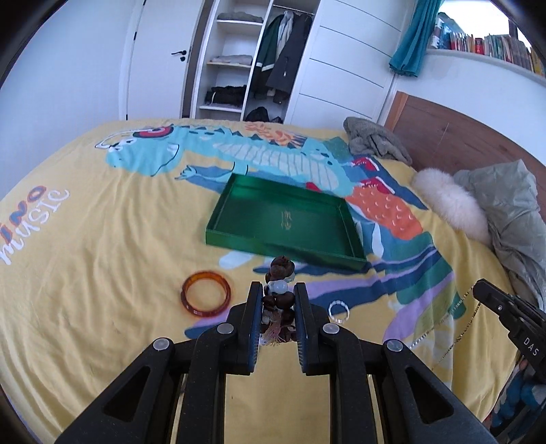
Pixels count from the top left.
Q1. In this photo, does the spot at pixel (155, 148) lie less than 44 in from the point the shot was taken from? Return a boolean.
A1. true

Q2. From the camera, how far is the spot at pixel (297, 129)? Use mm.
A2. 1134 mm or so.

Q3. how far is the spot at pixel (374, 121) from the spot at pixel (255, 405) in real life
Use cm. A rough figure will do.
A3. The distance is about 184 cm.

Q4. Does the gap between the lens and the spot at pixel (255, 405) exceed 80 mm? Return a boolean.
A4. true

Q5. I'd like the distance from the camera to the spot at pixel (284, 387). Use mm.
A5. The spot at pixel (284, 387) sits about 215 mm away.

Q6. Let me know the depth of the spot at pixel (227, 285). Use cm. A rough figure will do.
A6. 30 cm from the camera.

